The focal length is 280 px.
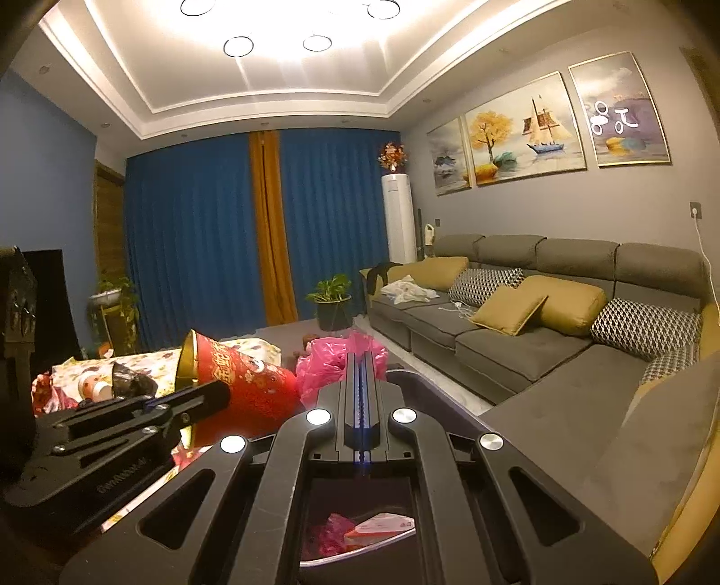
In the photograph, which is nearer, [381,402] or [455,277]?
[381,402]

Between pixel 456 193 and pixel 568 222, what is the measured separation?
1350mm

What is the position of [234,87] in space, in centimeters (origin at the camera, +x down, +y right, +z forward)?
(-205.2, -122.7, 197.4)

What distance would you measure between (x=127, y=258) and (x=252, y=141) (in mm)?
2031

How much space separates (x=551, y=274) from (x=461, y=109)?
6.114ft

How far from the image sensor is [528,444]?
0.578m

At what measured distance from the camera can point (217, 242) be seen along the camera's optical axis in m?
2.806

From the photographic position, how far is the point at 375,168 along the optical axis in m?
3.298

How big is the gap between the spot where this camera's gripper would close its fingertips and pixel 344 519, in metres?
0.356

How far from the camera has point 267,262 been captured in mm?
3027

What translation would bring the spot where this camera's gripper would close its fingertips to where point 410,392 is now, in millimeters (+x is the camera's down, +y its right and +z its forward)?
(87, 65, 204)

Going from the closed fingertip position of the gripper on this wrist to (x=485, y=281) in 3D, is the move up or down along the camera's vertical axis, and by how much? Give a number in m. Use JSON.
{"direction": "up", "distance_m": 0.139}

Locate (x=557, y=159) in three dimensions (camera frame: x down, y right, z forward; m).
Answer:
(-0.980, 1.439, 1.440)

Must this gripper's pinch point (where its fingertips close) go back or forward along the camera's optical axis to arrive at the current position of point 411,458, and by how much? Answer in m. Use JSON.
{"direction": "back", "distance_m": 0.064}

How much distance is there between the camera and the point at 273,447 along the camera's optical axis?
6.5cm

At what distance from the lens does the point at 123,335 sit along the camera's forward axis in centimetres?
163.2

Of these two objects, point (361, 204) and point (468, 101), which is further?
point (361, 204)

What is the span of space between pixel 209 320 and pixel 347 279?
2.184 metres

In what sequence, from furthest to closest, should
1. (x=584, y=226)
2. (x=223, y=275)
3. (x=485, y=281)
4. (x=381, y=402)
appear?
(x=223, y=275) → (x=485, y=281) → (x=584, y=226) → (x=381, y=402)

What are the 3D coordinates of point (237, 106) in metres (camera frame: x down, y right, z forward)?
(-2.009, -1.292, 2.263)

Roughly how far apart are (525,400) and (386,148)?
322.1 cm

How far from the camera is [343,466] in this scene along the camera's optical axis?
0.066 metres

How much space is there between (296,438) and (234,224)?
3.215 metres

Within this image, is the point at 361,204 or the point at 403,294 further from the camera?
the point at 361,204

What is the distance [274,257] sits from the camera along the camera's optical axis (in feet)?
9.979

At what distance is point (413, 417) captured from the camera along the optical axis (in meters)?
0.077

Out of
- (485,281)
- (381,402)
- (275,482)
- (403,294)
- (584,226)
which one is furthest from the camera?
(403,294)
